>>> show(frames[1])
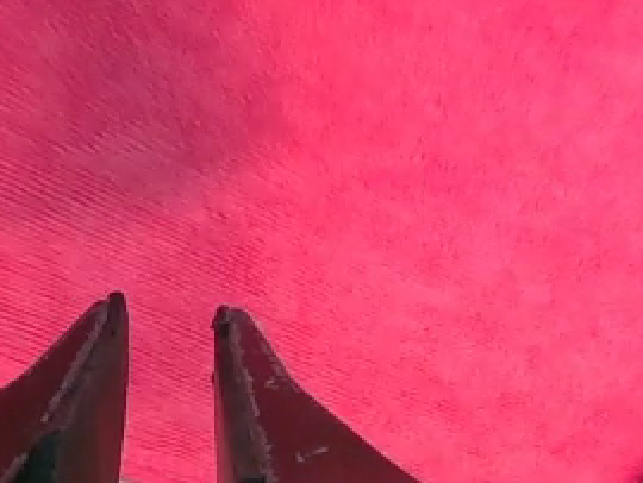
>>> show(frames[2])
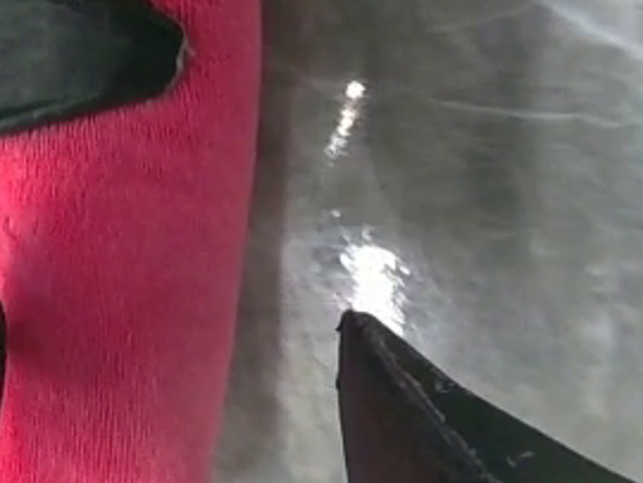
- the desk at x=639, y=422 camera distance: 18.1 centimeters
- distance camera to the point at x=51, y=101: 13.6 centimeters
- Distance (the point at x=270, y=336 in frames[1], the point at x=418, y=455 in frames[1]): 5.4 centimeters
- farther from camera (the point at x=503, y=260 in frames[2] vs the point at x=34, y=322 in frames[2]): The point at x=503, y=260 in frames[2]
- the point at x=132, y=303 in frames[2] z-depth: 15.2 centimeters
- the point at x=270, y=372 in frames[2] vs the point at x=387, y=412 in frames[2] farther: The point at x=270, y=372 in frames[2]
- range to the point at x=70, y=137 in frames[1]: 16.8 centimeters
